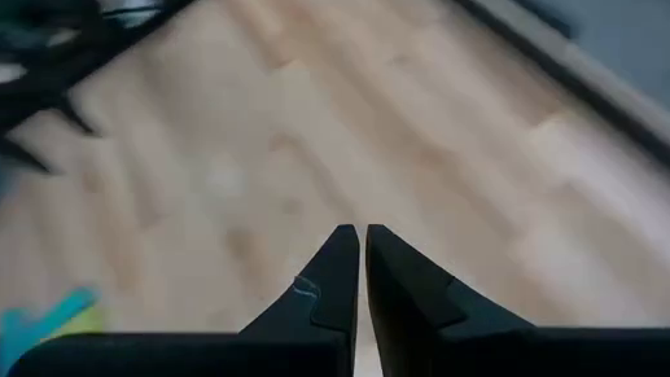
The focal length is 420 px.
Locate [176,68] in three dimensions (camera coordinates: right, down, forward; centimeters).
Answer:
(-21.2, -16.1, 55.5)

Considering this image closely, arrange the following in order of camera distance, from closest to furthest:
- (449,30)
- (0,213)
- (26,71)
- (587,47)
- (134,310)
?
(26,71), (134,310), (449,30), (0,213), (587,47)

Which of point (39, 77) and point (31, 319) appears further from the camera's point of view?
point (31, 319)

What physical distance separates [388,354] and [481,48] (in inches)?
16.94

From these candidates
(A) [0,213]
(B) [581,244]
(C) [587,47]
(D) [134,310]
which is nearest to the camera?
(B) [581,244]

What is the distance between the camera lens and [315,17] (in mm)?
526

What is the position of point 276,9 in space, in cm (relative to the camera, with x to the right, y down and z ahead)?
(-7.7, -23.7, 55.0)

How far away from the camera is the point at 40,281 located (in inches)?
18.82

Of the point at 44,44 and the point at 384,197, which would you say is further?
the point at 384,197

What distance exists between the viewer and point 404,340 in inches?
2.96

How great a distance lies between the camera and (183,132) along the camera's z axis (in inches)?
20.04

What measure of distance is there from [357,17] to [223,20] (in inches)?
7.50

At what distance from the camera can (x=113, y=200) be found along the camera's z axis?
0.50m

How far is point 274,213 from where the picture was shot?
0.44 m

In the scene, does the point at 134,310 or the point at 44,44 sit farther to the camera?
the point at 134,310

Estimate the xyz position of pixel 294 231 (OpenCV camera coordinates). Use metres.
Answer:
(-0.040, 0.042, 0.423)

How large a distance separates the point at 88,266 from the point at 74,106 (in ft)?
0.75

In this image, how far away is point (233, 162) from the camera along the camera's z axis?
473 millimetres

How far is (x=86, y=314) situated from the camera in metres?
0.44

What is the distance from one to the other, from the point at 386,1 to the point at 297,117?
0.599 ft

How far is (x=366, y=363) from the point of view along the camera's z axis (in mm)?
361

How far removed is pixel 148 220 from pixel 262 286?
0.539 ft

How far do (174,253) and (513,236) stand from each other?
336mm
